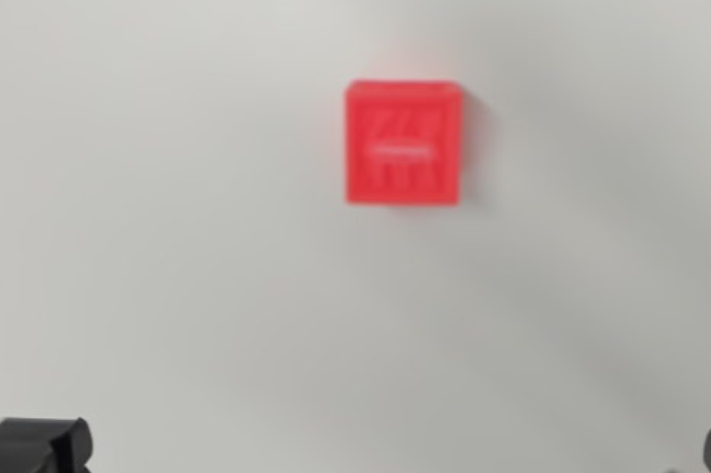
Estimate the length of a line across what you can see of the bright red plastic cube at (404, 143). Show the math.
True size ≈ 5.3 cm
Endpoints: (347, 143), (460, 143)
Size in the image = 460 − 347 = 113 px
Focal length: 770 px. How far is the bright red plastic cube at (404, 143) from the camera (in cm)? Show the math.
Distance from the camera = focal length × true size ÷ size in the image = 770 × 5.3 ÷ 113 = 36.1 cm
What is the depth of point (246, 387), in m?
0.45
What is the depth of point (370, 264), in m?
0.43
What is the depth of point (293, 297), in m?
0.44
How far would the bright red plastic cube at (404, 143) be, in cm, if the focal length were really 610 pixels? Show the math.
Distance from the camera = focal length × true size ÷ size in the image = 610 × 5.3 ÷ 113 = 28.6 cm
